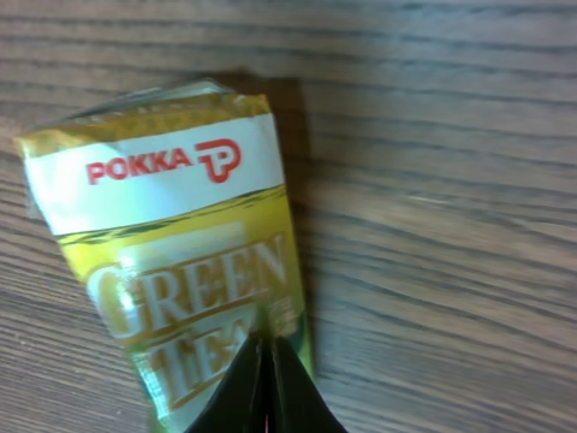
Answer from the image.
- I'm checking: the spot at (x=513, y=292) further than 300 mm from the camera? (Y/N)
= N
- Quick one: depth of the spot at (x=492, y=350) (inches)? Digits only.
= 6
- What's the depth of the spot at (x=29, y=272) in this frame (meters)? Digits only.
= 0.15
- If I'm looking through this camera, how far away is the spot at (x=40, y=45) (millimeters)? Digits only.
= 121
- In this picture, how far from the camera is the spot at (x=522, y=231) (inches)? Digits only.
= 5
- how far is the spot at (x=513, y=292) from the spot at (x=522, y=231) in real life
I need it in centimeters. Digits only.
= 2
